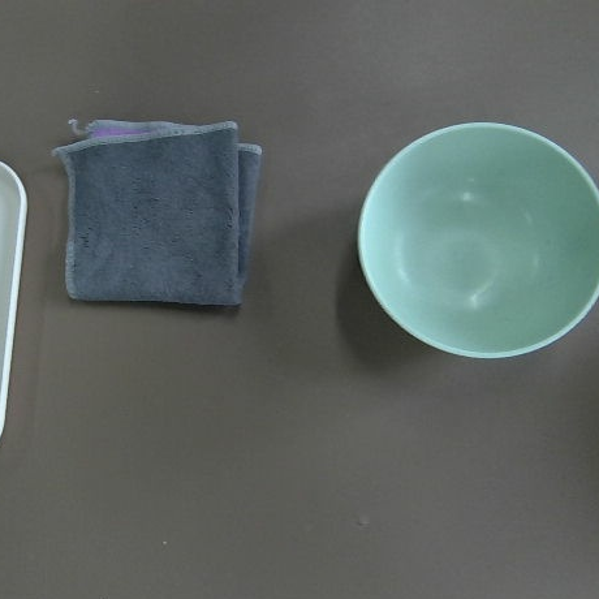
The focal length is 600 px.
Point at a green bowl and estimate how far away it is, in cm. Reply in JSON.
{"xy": [483, 227], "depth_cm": 38.1}
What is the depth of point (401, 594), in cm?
37.4
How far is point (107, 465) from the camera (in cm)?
41.1
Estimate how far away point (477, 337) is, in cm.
35.5
